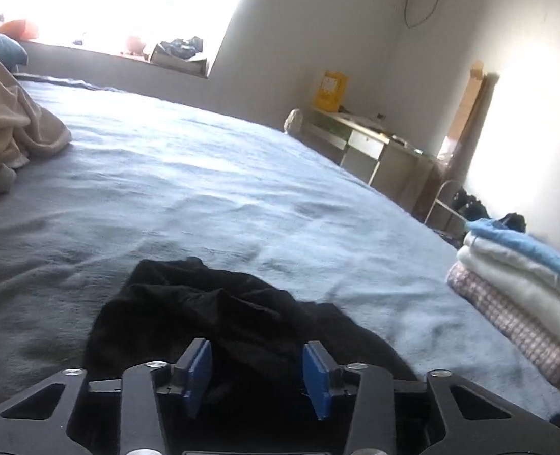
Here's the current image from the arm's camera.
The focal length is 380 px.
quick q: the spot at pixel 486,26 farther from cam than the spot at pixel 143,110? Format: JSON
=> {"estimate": true}
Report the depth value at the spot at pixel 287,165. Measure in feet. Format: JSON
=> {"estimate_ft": 3.5}
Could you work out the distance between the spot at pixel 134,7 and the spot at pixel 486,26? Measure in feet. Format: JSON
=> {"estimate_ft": 7.7}
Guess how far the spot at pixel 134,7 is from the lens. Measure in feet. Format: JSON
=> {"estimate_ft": 7.3}
